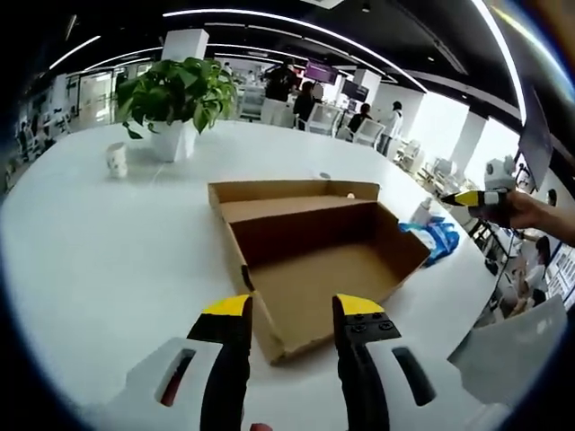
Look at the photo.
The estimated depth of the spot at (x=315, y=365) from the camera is 18 cm.
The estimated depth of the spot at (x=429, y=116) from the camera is 385 cm.
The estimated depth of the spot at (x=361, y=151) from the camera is 106 cm.
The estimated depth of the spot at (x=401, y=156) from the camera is 416 cm.
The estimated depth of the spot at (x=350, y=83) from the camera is 313 cm.
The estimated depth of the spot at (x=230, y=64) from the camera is 461 cm.
